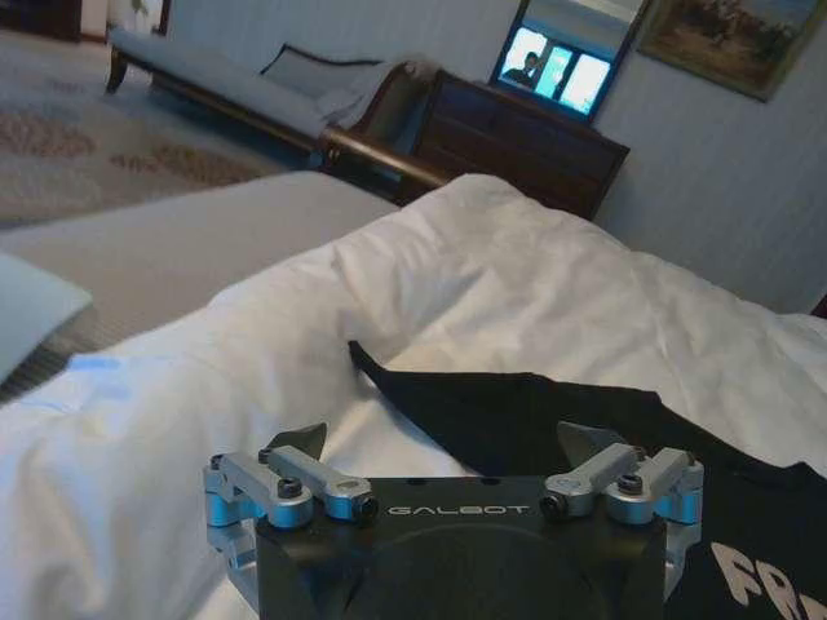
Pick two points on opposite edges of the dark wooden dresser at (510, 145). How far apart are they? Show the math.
True size ≈ 112.7 cm
Edges: (424, 116), (613, 180)
Apparent size = √((613 - 424)² + (180 - 116)²) = 200 px
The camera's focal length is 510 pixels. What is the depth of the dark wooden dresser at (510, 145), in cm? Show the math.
Depth = focal length × true size / apparent size = 510 × 112.7 / 200 = 287.4 cm
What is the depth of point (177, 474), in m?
0.241
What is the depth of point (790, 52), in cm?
283.4
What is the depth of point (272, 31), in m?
3.474
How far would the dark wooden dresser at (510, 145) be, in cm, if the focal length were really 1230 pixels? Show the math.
Depth = focal length × true size / apparent size = 1230 × 112.7 / 200 = 693.1 cm
